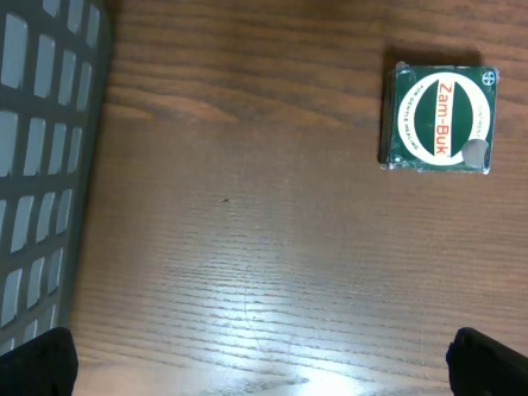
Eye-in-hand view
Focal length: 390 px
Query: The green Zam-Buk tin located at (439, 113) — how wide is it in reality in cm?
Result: 6
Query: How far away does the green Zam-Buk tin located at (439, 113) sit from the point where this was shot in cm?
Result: 23
